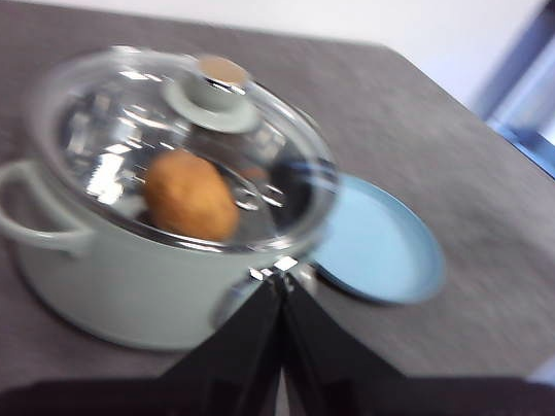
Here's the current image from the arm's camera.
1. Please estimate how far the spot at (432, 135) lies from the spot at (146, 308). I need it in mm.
It comes to 722 millimetres.
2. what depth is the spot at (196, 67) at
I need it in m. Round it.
About 0.33 metres from the camera.
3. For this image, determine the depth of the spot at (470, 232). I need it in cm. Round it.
Depth: 68 centimetres.
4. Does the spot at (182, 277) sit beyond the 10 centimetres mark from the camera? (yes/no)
Yes.
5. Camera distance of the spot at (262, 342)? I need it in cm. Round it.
9 centimetres, roughly.
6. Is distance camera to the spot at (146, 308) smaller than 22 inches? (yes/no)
Yes.
